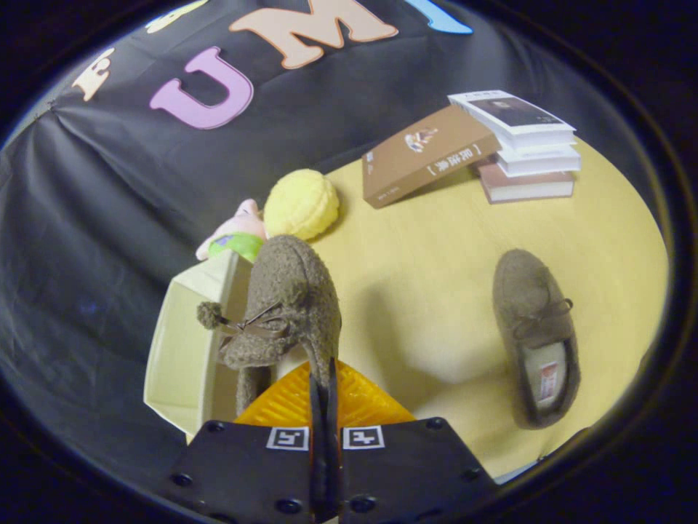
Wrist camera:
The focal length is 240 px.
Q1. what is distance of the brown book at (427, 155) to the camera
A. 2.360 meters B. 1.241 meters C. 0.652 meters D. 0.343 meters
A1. D.

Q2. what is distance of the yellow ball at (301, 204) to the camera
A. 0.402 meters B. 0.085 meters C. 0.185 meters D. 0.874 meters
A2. A.

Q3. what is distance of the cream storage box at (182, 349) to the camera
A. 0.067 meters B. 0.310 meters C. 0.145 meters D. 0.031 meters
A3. B.

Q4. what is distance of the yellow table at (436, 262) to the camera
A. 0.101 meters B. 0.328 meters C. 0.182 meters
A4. B.

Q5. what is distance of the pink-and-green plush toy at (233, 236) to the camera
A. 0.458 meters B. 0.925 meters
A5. A.

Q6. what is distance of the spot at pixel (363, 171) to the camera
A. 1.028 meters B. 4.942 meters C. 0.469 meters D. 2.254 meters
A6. C.

